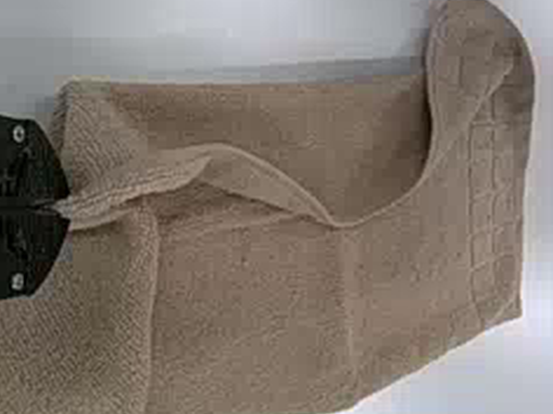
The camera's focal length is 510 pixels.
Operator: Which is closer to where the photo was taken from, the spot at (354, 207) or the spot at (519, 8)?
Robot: spot at (354, 207)
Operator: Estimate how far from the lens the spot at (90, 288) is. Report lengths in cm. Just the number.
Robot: 22.7
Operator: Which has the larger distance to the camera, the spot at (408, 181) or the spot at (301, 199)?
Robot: spot at (408, 181)
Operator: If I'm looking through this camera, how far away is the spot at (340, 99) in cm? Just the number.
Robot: 31.5
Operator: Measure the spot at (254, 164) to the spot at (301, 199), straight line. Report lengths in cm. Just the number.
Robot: 4.3
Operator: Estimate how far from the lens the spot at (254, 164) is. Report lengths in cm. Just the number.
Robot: 25.8
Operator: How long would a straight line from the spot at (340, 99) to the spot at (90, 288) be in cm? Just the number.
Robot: 18.4
